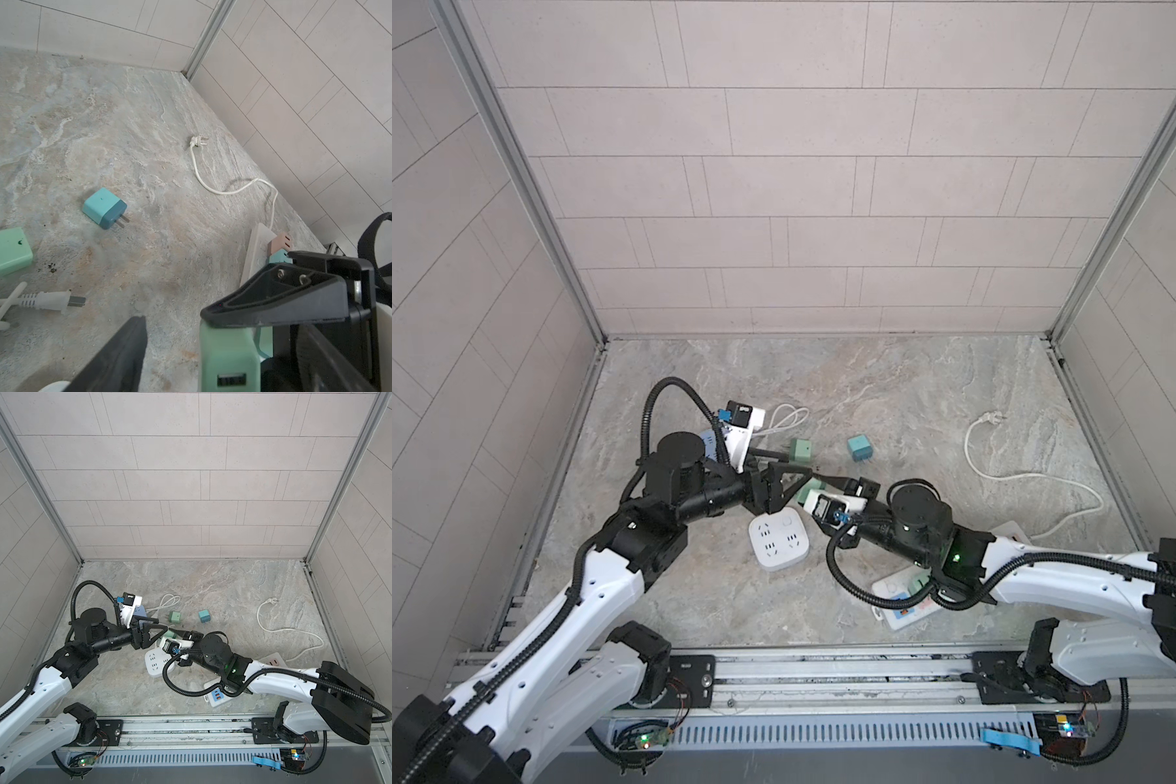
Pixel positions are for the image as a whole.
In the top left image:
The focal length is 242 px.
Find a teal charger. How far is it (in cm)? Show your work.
Position in the image: (104, 207)
Endpoints: (90, 196), (118, 219)
Apparent size = √((118 − 90)² + (219 − 196)²) = 36 px
Actual size ≈ 4.9 cm
Distance = focal length × actual size ÷ apparent size = 242 × 4.9 ÷ 36 = 32.9 cm
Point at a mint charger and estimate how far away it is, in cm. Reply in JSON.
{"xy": [0, 253], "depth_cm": 24.8}
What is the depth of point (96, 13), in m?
0.527
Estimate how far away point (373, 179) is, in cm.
66.9
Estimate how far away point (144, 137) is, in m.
0.522
